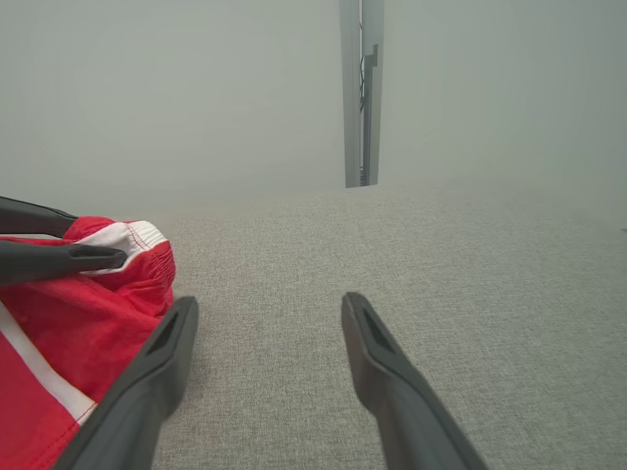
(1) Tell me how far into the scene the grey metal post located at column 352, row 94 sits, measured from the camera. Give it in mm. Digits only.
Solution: 709
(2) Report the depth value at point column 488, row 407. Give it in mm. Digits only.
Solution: 185
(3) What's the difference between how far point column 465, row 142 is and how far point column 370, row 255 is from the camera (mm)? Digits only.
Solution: 458
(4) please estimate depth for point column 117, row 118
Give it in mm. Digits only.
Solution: 673
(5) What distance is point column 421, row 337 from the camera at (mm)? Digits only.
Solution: 227
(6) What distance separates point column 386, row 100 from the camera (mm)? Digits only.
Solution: 718
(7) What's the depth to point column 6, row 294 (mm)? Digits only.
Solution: 157
